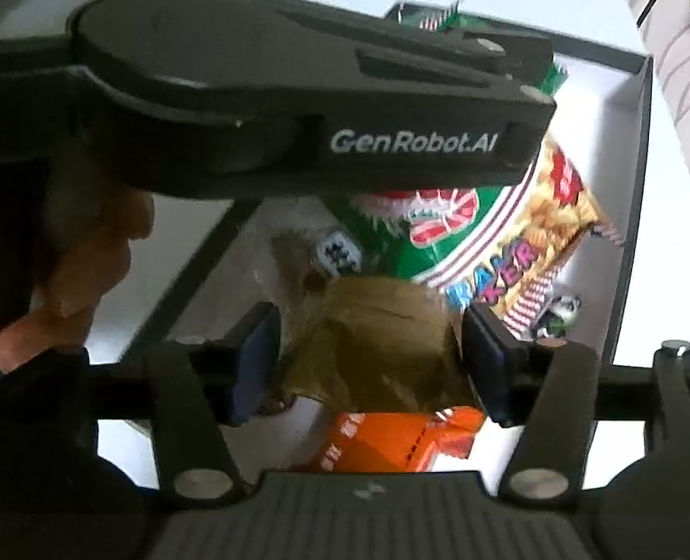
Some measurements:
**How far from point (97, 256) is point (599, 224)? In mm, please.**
About 186mm.

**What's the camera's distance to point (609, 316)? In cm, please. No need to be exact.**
About 21cm.

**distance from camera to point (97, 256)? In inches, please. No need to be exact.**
About 5in.

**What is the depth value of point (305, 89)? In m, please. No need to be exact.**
About 0.07m.

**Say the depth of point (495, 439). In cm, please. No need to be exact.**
About 22cm.

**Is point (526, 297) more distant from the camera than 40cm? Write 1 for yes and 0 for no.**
0

